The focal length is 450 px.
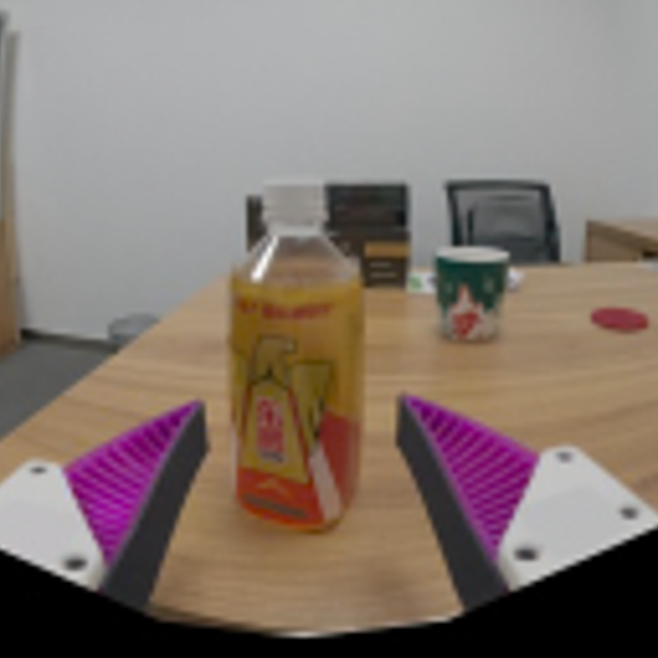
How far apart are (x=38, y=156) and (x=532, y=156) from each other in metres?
2.33

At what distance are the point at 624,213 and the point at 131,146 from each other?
7.672 ft

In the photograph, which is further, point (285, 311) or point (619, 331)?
point (619, 331)

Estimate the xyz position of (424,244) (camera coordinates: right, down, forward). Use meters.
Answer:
(0.404, -0.346, 1.846)

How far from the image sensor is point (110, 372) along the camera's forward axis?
1.327 feet

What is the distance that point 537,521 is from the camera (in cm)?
7.8

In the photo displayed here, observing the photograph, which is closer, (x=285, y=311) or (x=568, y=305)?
(x=285, y=311)

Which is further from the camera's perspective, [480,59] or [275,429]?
[480,59]

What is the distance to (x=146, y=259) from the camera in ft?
6.23

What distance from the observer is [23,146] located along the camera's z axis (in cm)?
172.7

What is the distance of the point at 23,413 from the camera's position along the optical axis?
4.613 ft

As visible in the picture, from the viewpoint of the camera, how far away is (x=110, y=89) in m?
1.63

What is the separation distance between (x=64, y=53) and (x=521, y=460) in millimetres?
2352

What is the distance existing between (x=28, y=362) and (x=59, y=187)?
874 millimetres

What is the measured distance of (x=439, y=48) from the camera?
1559 mm

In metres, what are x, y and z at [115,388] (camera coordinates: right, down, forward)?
(-0.190, 0.062, 0.374)

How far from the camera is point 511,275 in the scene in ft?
2.32

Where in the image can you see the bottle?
[295, 388]
